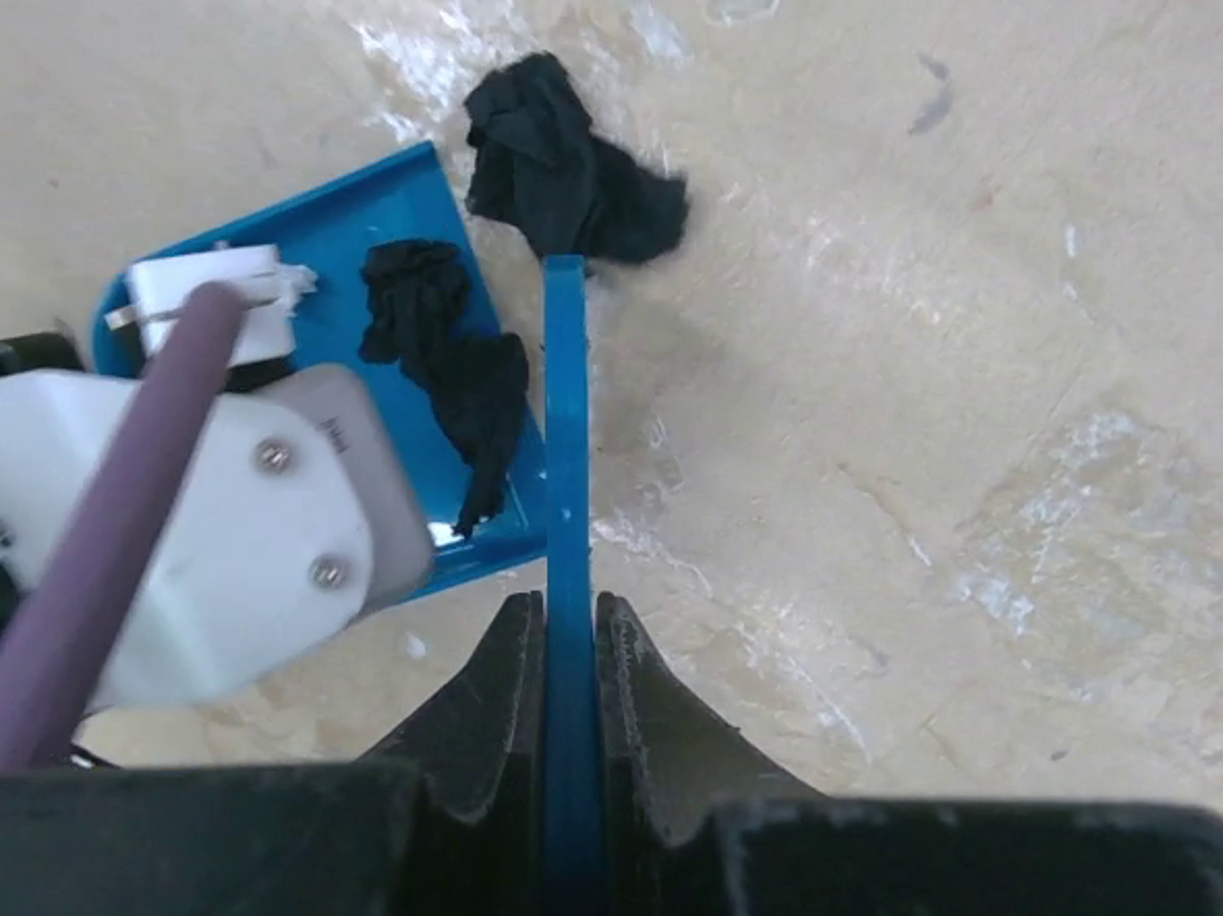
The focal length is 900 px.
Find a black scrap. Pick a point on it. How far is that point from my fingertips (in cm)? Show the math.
Where the fingertips would meet: at (569, 661), depth ≈ 14.8 cm
Black scrap: at (560, 183), depth ≈ 24.9 cm
Ahead = object depth - fingertip depth = 24.9 - 14.8 = 10.1 cm
Right of the fingertips ≈ -0.4 cm
Down from the fingertips ≈ -11.4 cm
Total distance = √(ahead² + right² + down²) = √(10.1² + (-0.4)² + (-11.4)²) = 15.2 cm
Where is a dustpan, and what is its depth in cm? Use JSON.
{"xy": [384, 204], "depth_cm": 26.4}
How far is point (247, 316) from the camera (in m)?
0.130
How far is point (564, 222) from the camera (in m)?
0.252
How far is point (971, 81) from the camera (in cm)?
24.2
